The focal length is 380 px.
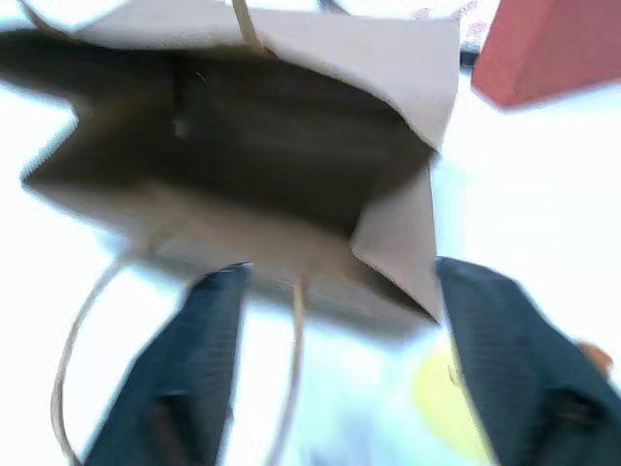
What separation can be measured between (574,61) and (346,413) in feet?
1.115

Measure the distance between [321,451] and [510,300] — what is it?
11.5 centimetres

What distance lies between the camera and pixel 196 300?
8.1cm

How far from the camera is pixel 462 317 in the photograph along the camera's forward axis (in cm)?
8.8

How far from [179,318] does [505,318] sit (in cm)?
6.2

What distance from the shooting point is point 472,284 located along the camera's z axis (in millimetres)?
83

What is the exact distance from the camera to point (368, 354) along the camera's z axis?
0.586ft

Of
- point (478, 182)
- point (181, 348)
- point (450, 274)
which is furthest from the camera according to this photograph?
point (478, 182)

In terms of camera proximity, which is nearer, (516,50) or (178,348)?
(178,348)

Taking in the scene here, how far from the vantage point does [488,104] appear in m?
0.322

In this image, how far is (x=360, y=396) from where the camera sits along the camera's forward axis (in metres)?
0.168

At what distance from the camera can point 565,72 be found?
322 millimetres

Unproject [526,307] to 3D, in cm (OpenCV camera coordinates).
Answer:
(4.2, 1.4, 7.3)

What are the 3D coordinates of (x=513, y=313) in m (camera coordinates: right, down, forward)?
(0.039, 0.015, 0.071)

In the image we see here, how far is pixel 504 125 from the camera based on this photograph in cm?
30.3

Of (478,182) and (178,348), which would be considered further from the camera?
(478,182)

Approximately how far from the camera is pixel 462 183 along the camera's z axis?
0.846 ft

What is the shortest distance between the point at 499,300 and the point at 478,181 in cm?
20.8

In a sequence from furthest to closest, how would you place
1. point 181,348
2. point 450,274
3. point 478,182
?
point 478,182
point 450,274
point 181,348

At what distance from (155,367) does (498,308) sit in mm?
64

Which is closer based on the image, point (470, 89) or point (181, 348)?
point (181, 348)

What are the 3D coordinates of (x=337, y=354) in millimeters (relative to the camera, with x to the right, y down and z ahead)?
(15, 57, 178)
